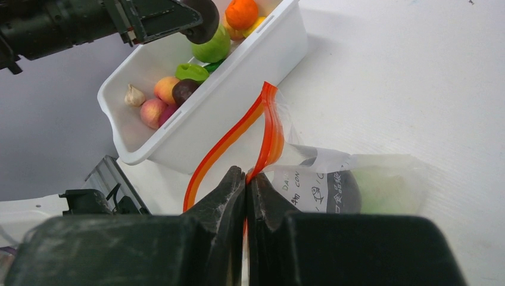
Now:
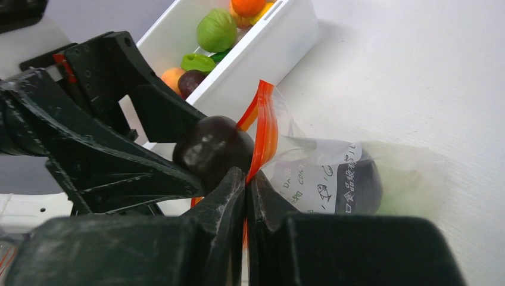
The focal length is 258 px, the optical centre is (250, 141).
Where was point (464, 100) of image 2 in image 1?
[441, 110]
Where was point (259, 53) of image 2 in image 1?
[252, 64]
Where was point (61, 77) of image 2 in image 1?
moved
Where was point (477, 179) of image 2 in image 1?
[454, 182]
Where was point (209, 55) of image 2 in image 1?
[203, 65]
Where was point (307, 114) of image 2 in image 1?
[297, 122]
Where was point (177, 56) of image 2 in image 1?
[171, 66]
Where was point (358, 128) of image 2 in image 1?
[345, 136]
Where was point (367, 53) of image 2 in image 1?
[353, 66]
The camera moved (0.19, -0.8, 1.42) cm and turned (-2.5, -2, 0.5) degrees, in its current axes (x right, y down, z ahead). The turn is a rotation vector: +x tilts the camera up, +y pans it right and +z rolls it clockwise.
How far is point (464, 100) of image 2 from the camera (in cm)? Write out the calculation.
In image 1: (441, 110)
Lens distortion: small
With the camera's turn undone = (441, 110) rotated by (2.5, 2, -0.5) degrees = (456, 96)
Disparity in x = 456 - 464 = -8 px, too small to triangulate
Estimated depth ≈ 33.4 cm
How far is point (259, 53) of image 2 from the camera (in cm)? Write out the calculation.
In image 1: (252, 64)
Lens distortion: small
With the camera's turn undone = (252, 64) rotated by (2.5, 2, -0.5) degrees = (260, 51)
Disparity in y = 51 - 53 = -2 px, too small to triangulate
Estimated depth ≈ 41.1 cm
